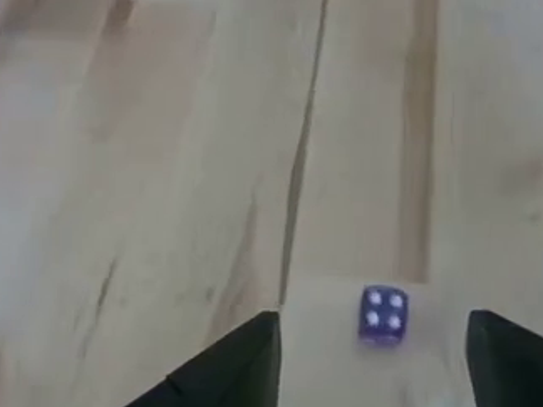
Between pixel (176, 97) and the tiny purple die at (384, 314), what's closest to the camera?
A) the tiny purple die at (384, 314)
B) pixel (176, 97)
Answer:
A) the tiny purple die at (384, 314)
What's the range from the camera to pixel (307, 144)?
A) 6.9 centimetres
B) 11.5 centimetres
C) 31.5 centimetres
D) 19.0 centimetres
Answer:
D) 19.0 centimetres
what depth is pixel (423, 345) at
A) 9.8 centimetres
B) 15.4 centimetres
Answer:
B) 15.4 centimetres
Quick one: depth of pixel (76, 144)?
A) 31.7 centimetres
B) 20.0 centimetres
C) 50.3 centimetres
D) 79.8 centimetres
Answer:
B) 20.0 centimetres
Checking: how far is pixel (488, 17) from my camera right now?
A) 10.2 centimetres
B) 21.0 centimetres
Answer:
B) 21.0 centimetres
